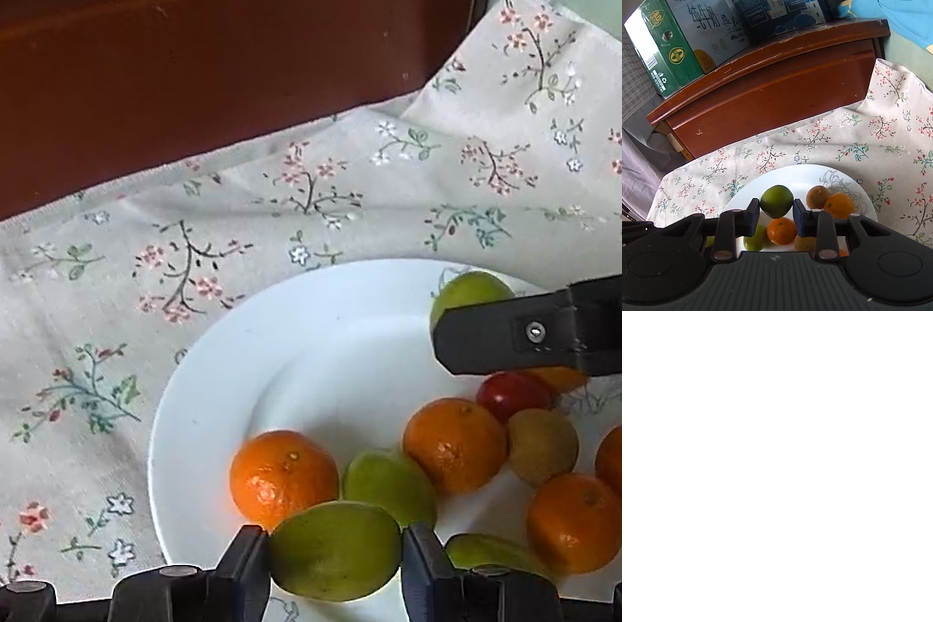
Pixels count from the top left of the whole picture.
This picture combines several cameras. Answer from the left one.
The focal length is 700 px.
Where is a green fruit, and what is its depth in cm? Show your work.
Pixel: (333, 549)
Edges: (333, 503), (338, 602)
Span in pixels = √((338 - 333)² + (602 - 503)²) = 99 px
True span ≈ 2.2 cm
Distance from the camera = focal length · true span / span in pixels = 700 · 2.2 / 99 = 15.6 cm
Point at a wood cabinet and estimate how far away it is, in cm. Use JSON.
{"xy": [58, 100], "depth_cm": 27.1}
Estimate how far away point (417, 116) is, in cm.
40.7
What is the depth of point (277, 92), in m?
0.347
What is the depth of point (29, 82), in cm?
25.5
